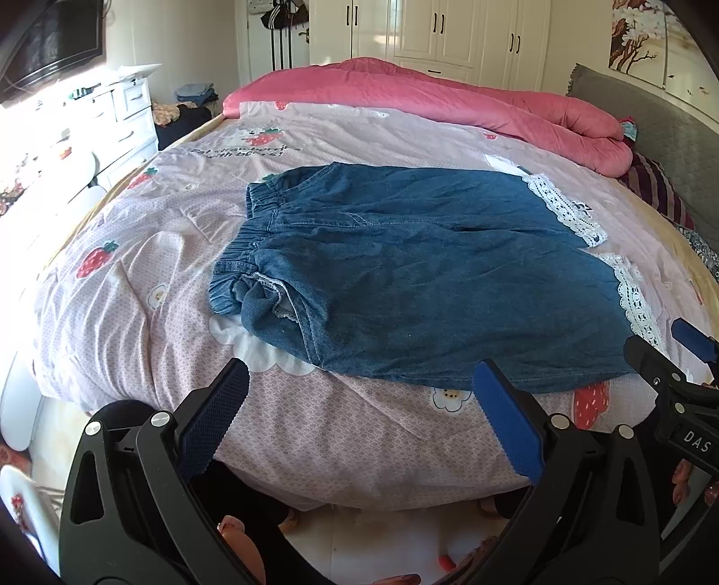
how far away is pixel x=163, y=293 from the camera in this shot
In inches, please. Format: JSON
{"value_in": 9.1}
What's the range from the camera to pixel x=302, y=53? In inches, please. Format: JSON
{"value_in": 89.2}
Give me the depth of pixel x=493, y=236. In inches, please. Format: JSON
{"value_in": 10.9}
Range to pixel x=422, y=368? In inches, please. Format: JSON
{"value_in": 7.2}
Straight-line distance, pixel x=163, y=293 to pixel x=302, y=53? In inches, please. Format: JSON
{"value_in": 133.2}
